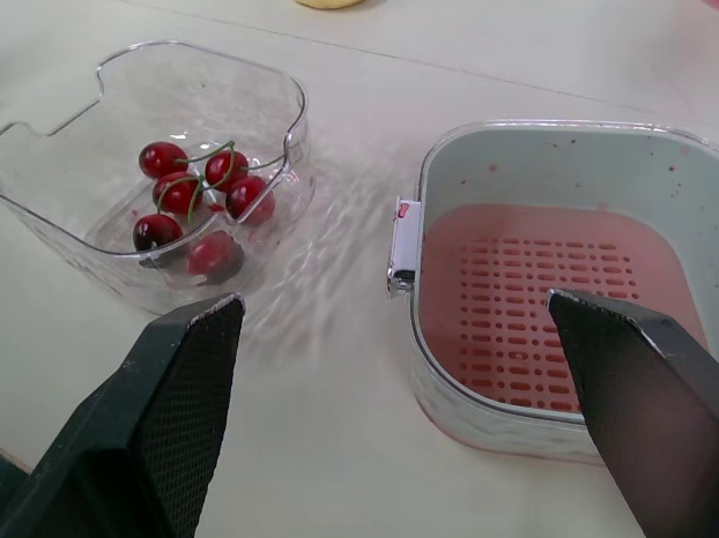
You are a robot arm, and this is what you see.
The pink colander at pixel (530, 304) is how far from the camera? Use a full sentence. The camera sees the pink colander at pixel (530, 304) at a depth of 23.3 centimetres.
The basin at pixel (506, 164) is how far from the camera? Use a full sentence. The camera sees the basin at pixel (506, 164) at a depth of 23.6 centimetres.
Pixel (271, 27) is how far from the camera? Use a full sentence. The camera sees pixel (271, 27) at a depth of 43.7 centimetres.
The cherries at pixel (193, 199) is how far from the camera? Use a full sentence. The camera sees the cherries at pixel (193, 199) at a depth of 28.6 centimetres.
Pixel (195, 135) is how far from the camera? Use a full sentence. The camera sees pixel (195, 135) at a depth of 33.9 centimetres.
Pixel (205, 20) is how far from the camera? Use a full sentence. The camera sees pixel (205, 20) at a depth of 45.2 centimetres.
